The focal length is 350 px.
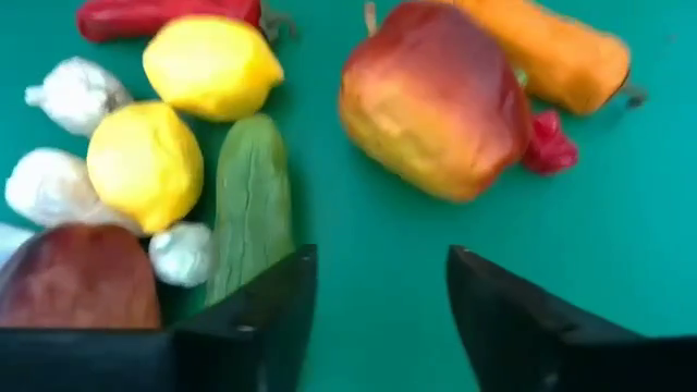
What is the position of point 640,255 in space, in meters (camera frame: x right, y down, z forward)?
(0.148, 0.029, 0.178)

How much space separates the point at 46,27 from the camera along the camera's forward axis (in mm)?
247

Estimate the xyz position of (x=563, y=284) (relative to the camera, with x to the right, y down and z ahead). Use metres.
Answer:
(0.107, 0.043, 0.176)

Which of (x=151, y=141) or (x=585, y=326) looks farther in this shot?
(x=151, y=141)

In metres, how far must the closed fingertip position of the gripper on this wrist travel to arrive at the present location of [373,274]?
0.077

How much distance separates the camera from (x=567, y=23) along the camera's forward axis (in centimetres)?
18.4

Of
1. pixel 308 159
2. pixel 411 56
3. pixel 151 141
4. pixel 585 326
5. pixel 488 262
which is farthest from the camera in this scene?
pixel 308 159

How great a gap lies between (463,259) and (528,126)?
88 mm

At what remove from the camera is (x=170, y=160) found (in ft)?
0.546

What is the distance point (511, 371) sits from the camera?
2.80 inches

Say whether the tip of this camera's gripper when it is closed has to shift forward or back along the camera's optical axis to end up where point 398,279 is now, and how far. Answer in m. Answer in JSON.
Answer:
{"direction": "forward", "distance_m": 0.073}

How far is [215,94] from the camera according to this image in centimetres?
18.0

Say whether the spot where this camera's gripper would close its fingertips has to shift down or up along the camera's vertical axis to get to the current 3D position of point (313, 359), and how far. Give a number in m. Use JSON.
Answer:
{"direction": "down", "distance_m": 0.061}

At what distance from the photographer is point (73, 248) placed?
146 millimetres

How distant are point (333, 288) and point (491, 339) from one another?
11.3 centimetres

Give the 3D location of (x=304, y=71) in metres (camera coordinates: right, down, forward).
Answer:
(-0.030, -0.081, 0.223)

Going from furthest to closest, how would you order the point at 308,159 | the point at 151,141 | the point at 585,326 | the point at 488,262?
the point at 308,159 → the point at 151,141 → the point at 488,262 → the point at 585,326

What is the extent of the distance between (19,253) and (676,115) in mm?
338

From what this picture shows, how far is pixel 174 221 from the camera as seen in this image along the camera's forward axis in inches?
6.92

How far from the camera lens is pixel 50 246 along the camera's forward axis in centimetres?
14.5

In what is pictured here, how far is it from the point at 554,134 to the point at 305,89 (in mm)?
143

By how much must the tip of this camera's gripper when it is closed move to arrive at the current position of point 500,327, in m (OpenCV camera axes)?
(0.022, 0.008, -0.035)

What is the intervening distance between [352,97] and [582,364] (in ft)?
0.406

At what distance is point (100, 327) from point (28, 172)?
9.4cm

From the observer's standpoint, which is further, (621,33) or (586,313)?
(621,33)

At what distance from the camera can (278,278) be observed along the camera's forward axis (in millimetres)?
79

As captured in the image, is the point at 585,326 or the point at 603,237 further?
the point at 603,237
